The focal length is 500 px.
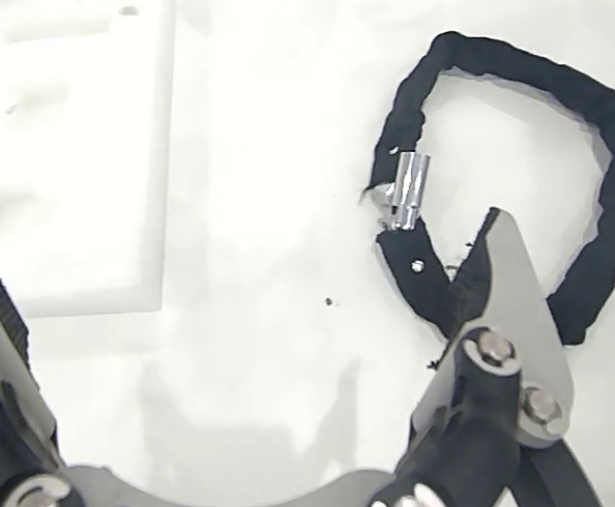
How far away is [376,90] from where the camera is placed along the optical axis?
15.29 inches

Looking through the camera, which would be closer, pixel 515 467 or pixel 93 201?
pixel 515 467

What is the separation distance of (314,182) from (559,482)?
0.288m

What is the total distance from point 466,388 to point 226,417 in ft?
0.787

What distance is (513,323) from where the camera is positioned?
0.326 feet

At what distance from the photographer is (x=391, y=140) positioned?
1.165 ft

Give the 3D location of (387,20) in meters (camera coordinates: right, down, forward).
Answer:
(0.070, -0.199, 0.416)

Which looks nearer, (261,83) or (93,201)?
(93,201)

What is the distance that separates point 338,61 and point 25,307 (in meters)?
0.299

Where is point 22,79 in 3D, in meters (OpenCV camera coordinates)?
(-0.229, -0.139, 0.356)

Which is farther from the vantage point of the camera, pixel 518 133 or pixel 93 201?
pixel 518 133

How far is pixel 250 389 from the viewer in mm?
309

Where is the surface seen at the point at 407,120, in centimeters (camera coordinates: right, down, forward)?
(7.1, -9.4, 35.7)

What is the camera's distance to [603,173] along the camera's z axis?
361 millimetres

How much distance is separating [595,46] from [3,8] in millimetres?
501

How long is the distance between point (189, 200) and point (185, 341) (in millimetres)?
102

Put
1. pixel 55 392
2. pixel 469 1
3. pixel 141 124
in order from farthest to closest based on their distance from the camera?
pixel 469 1, pixel 141 124, pixel 55 392

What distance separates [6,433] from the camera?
0.070m

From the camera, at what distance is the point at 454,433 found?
0.082 meters

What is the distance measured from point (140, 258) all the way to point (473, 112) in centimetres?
26.4

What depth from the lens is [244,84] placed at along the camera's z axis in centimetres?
39.3

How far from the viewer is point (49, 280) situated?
0.291 m

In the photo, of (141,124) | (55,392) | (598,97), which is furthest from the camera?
(598,97)
